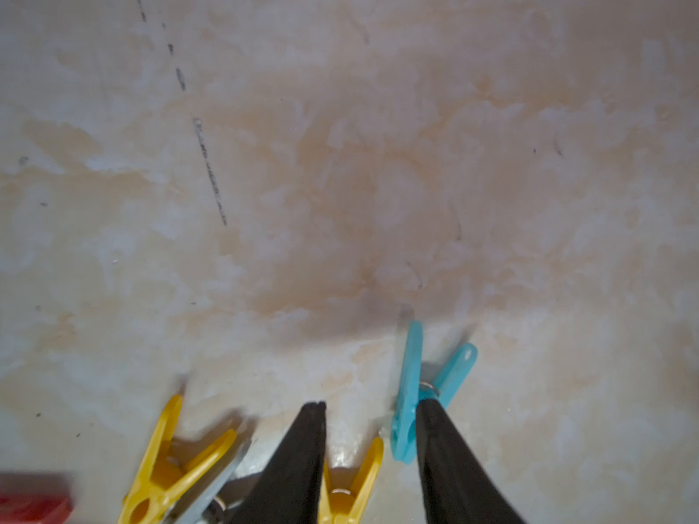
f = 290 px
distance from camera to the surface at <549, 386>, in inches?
5.6
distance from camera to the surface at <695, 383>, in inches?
5.7
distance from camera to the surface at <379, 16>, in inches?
5.1
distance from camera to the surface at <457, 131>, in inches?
5.3
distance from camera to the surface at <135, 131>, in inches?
5.0
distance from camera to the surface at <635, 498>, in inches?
5.8
